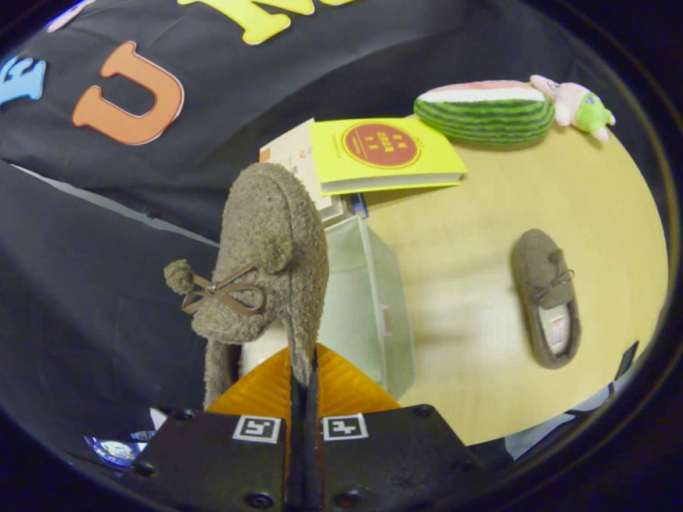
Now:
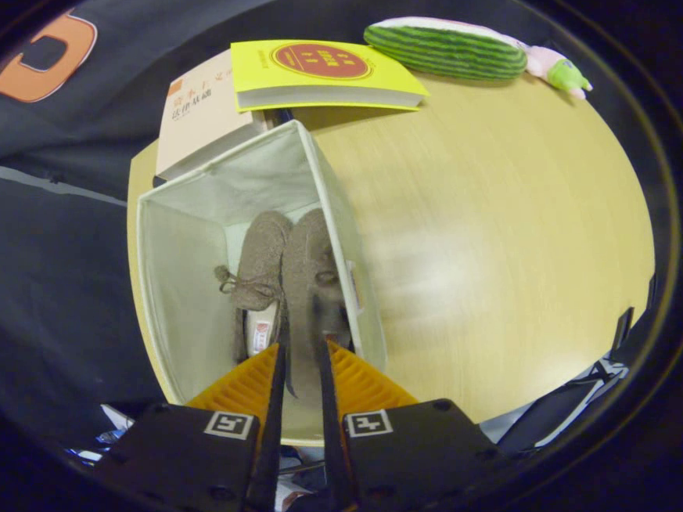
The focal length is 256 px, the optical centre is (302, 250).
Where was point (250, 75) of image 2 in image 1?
[328, 166]
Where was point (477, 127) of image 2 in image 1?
[507, 194]
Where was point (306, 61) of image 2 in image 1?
[368, 148]
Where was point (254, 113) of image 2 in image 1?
[333, 197]
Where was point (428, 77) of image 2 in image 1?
[467, 148]
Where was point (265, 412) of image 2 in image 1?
on the gripper
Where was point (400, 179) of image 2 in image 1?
[442, 245]
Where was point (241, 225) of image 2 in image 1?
hidden
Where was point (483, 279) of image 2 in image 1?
[499, 325]
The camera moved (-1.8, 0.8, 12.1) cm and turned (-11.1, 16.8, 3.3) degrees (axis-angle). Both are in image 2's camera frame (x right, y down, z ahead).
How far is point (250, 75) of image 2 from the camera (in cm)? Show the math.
Match in image 1: (328, 166)
Lens distortion: too large to triangulate
Depth by eye ≈ 23.0 cm
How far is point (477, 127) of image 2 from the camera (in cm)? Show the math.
Match in image 1: (507, 194)
Lens distortion: too large to triangulate
Depth by eye ≈ 27.2 cm
